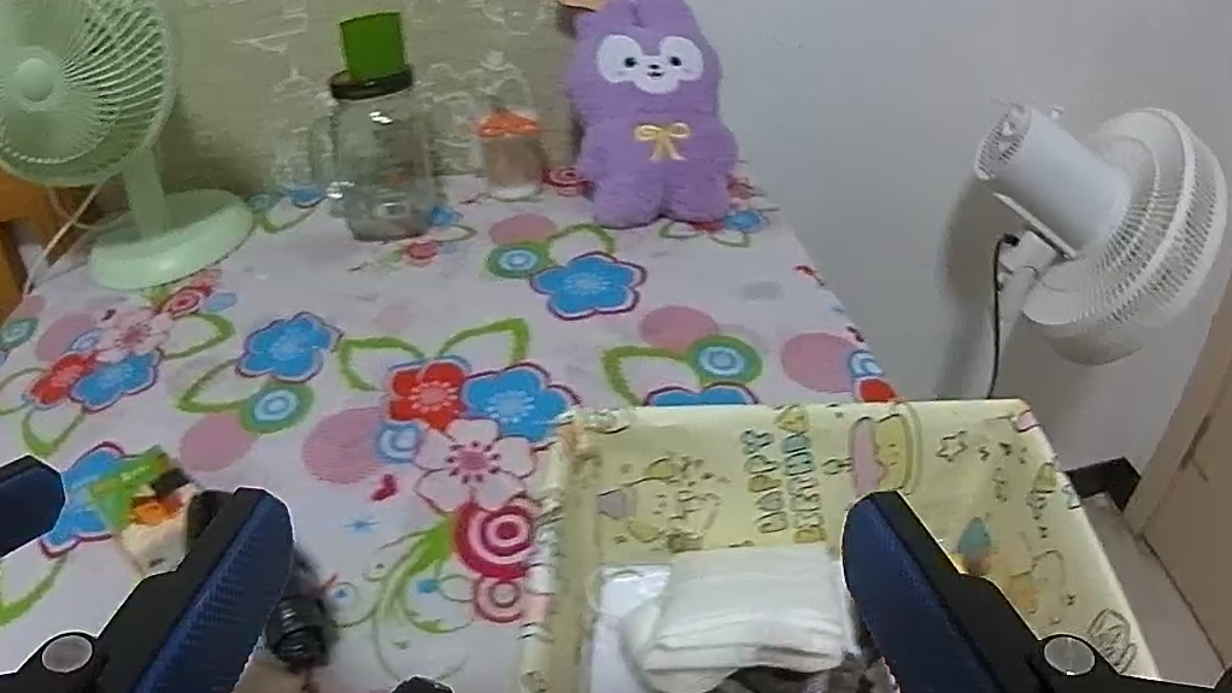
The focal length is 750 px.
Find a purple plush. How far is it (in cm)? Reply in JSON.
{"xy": [657, 109], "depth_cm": 60.6}
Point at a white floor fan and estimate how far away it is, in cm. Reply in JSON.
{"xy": [1114, 229], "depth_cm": 59.2}
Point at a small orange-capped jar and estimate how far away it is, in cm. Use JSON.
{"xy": [512, 157], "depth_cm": 66.4}
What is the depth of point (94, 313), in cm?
54.9
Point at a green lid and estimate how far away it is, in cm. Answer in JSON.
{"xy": [373, 47], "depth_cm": 55.4}
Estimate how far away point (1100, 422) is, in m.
1.053
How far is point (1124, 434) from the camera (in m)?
1.085
